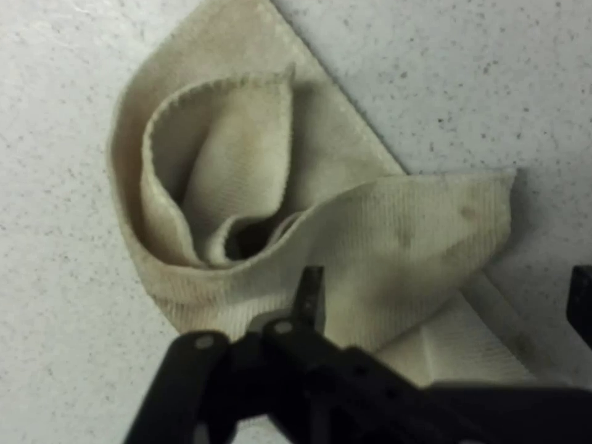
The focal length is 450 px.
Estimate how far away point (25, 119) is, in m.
0.200
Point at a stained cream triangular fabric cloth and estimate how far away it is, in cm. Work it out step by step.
Location: (263, 187)
Edge pixels: (110, 140), (508, 228)
Size in pixels = √((508 − 110)² + (228 − 140)²) = 408 px
True size ≈ 16.2 cm
Distance = focal length × true size ÷ size in pixels = 450 × 16.2 ÷ 408 = 17.9 cm
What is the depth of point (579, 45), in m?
0.167
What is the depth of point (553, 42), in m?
0.167
